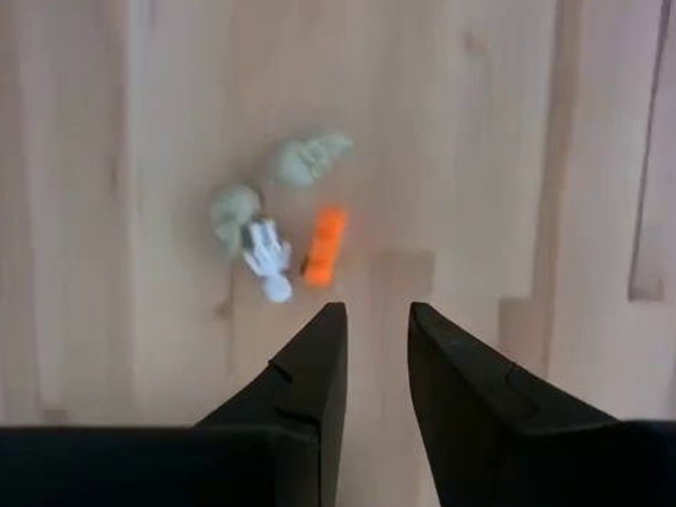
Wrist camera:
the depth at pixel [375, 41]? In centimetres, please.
19.4 centimetres
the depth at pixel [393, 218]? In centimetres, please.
20.4 centimetres
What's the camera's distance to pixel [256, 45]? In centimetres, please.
19.5 centimetres
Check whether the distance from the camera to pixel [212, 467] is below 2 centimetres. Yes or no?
no
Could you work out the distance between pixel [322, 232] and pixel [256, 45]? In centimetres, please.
8.2 centimetres
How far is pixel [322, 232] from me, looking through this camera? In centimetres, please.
19.7 centimetres
